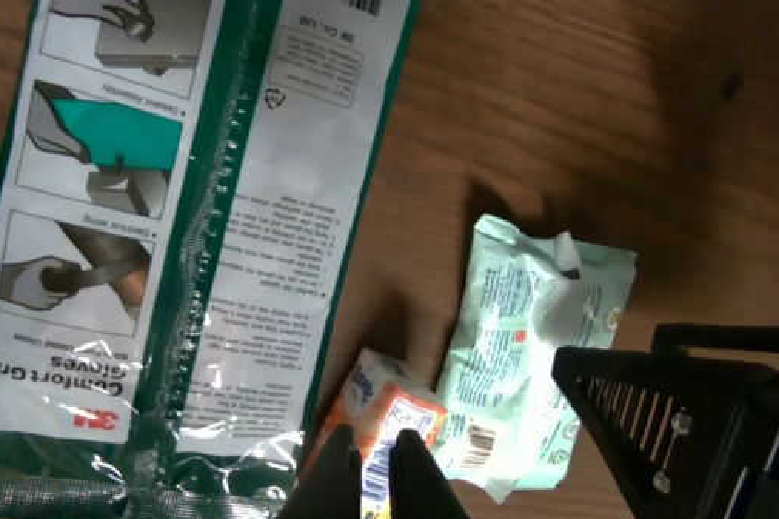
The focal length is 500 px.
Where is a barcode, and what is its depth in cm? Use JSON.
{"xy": [482, 436], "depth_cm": 23.2}
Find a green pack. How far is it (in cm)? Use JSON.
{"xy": [191, 145], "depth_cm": 19.3}
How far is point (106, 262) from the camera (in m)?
0.191
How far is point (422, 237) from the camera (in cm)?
23.3
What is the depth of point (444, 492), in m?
0.068
